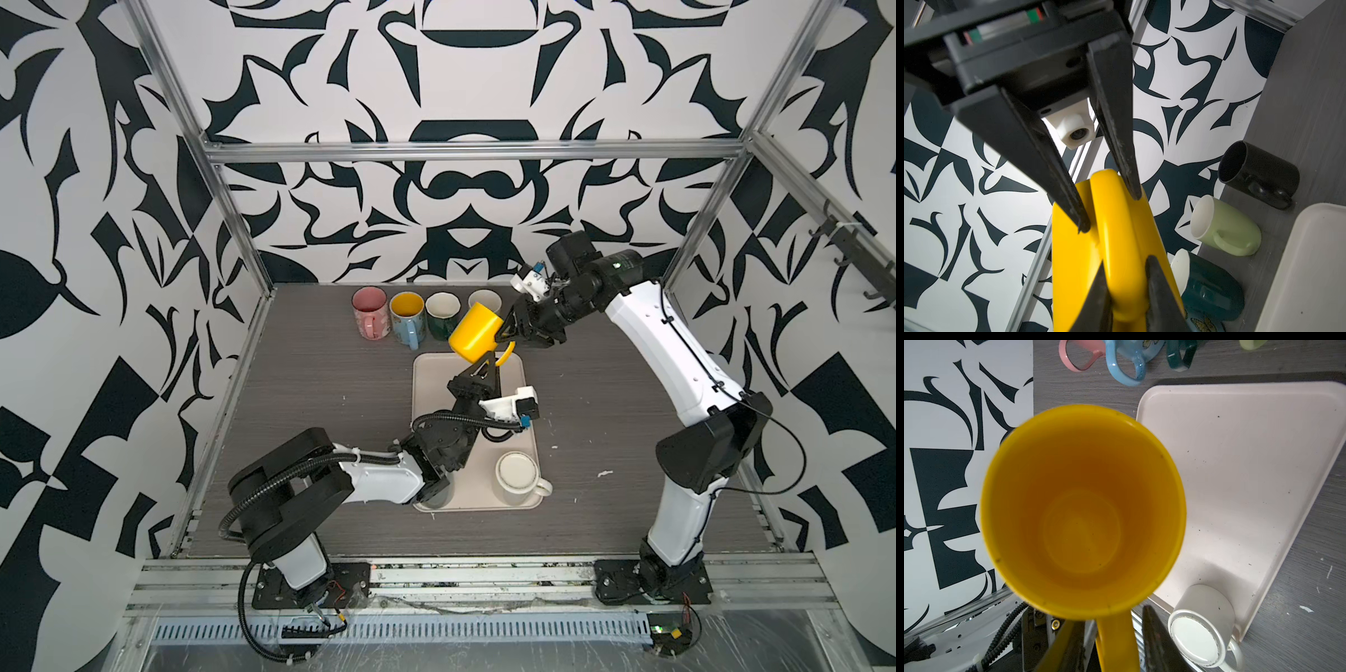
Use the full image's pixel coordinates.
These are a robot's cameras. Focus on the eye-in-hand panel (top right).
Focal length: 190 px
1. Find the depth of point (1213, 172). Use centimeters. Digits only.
56.3
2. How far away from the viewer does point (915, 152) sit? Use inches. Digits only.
22.9
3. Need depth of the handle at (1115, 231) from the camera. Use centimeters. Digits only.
8.0
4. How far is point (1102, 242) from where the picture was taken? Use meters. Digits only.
0.079
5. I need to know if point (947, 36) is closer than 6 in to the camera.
Yep.
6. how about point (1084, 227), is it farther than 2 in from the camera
Yep.
